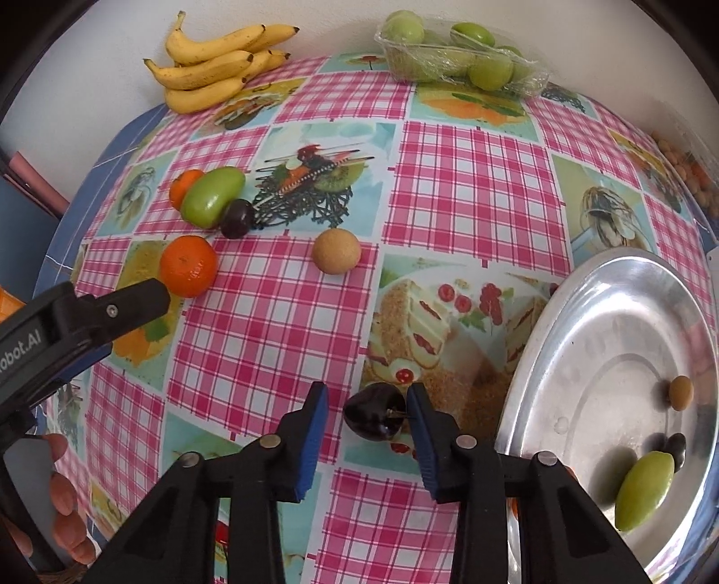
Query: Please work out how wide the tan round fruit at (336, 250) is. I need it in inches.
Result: 1.0
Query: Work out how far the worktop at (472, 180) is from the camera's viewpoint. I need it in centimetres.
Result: 16.4
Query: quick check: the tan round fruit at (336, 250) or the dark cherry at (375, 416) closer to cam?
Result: dark cherry
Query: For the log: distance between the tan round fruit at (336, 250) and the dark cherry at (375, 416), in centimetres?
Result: 8.2
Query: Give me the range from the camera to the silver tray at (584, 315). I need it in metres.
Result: 0.124
